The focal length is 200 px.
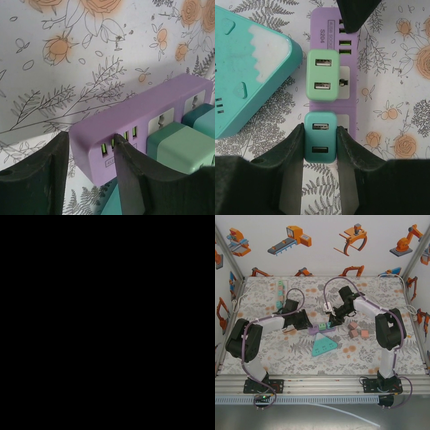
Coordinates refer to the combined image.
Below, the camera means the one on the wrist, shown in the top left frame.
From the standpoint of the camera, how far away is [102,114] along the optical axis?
0.169 metres

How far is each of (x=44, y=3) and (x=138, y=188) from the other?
0.371 ft

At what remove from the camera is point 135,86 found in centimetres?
19.0

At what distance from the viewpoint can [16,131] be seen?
0.434ft

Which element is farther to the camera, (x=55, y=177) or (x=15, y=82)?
(x=15, y=82)

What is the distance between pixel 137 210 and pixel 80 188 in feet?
0.463

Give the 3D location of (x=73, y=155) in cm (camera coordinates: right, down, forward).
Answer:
(-3.1, 4.3, 17.1)

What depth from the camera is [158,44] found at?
7.41 inches

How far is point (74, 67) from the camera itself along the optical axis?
0.468ft

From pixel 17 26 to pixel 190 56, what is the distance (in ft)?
0.613

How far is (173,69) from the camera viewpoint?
8.57 inches

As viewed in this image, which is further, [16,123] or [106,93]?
[106,93]

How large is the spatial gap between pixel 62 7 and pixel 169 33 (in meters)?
0.112

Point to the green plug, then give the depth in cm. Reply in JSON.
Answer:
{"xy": [178, 146], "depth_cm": 16.0}

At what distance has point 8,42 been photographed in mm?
110

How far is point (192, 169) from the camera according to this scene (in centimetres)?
14.8

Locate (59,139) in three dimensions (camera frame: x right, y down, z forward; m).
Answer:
(-0.031, 0.020, 0.123)

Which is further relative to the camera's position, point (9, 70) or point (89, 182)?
point (89, 182)
